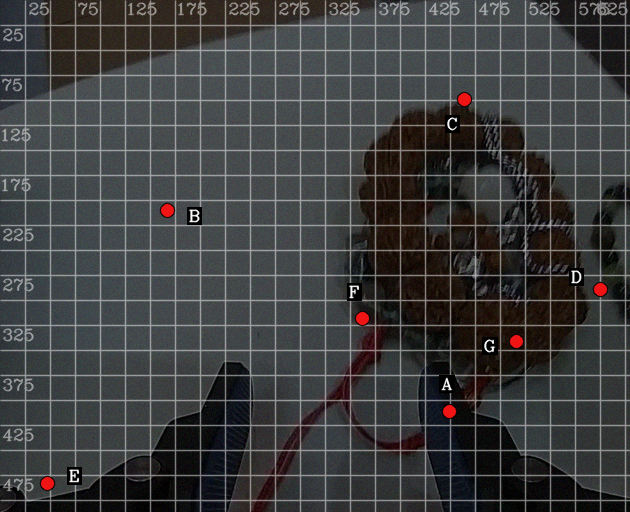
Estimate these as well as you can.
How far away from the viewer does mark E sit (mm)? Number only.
117
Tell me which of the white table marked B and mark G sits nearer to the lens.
mark G
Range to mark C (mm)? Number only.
200
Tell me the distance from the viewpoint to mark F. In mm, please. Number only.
152
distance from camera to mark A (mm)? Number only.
92
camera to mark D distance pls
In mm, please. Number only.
162
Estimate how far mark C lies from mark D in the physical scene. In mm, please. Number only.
98
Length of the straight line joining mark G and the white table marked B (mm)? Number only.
118
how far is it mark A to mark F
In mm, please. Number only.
62
